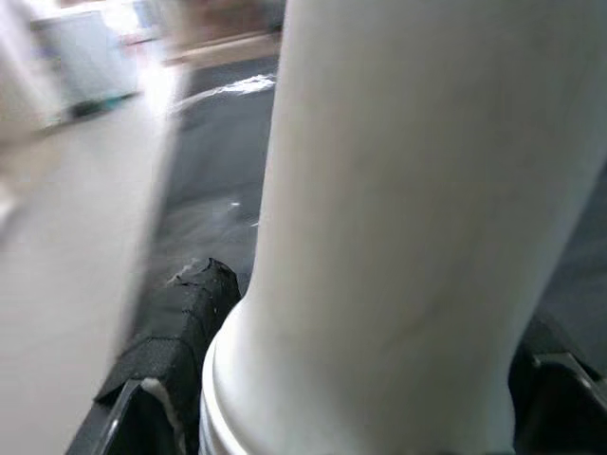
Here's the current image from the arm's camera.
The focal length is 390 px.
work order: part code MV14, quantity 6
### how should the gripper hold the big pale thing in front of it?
gently, with even pressure on both sides

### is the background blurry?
yes, it is

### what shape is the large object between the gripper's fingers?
it's roughly a cylinder, with a rounded rim near the bottom.

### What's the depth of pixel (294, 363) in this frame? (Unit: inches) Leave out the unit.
2.4

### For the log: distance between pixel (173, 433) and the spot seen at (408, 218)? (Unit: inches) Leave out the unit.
1.9

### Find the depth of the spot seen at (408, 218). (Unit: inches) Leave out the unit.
2.1

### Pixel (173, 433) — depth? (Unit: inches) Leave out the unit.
2.4

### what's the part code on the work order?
MV14

